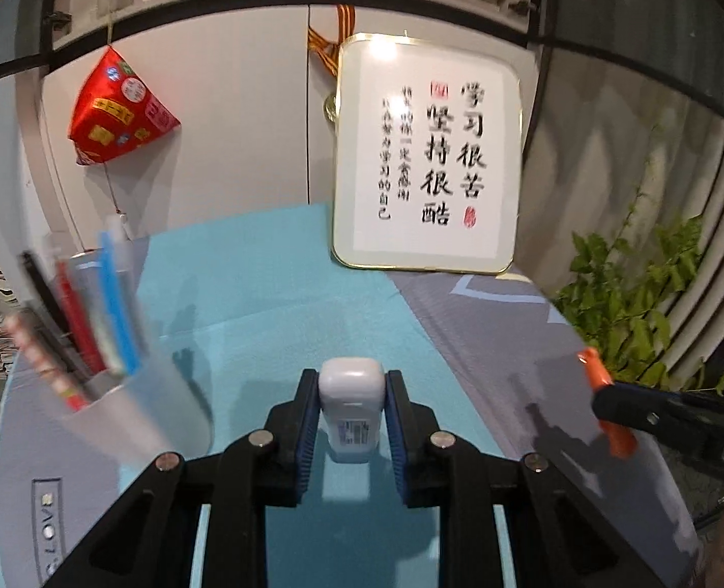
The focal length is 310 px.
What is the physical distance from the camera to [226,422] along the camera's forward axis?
0.179 meters

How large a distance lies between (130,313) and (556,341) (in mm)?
325

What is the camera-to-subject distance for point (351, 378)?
0.106 metres

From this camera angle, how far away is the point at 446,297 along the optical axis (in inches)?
11.18

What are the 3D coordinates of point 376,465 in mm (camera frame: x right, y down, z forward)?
(9, 103, 168)

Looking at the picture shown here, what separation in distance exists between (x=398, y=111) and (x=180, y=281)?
10.67 inches

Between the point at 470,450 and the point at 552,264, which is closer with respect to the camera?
the point at 470,450

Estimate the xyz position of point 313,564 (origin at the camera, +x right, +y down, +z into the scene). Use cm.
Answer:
(-2.5, 14.4, 11.8)

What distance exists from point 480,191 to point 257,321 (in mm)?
243

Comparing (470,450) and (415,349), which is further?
(415,349)

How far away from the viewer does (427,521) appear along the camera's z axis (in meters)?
0.141

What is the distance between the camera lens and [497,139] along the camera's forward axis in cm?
27.0

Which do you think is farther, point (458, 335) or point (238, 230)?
point (238, 230)

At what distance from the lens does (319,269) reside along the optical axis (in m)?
0.301

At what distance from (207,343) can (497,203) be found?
0.987 feet

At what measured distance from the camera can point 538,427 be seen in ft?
0.611

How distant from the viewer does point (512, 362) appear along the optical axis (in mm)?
231

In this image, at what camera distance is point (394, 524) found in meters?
0.139

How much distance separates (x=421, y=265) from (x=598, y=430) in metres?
0.227

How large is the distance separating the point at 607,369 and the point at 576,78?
667 millimetres

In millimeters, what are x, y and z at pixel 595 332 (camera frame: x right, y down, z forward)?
(430, 68, 455)

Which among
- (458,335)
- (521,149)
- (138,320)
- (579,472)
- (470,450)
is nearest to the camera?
(470,450)

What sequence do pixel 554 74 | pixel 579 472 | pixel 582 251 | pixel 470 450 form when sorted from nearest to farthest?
1. pixel 470 450
2. pixel 579 472
3. pixel 582 251
4. pixel 554 74
